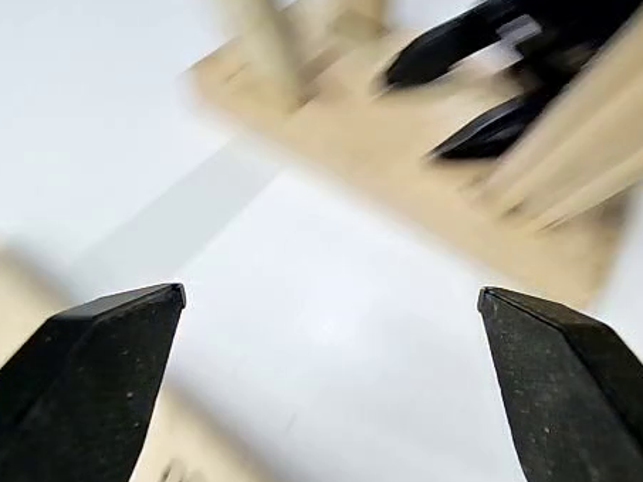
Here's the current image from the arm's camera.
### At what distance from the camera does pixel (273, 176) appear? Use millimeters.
235 mm

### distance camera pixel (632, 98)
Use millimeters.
125 mm

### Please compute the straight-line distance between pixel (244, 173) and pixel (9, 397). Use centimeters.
18.7 cm

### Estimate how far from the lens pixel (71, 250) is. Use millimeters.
201 mm

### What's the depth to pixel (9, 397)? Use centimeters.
5.6 cm

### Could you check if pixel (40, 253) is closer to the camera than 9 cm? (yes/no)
no

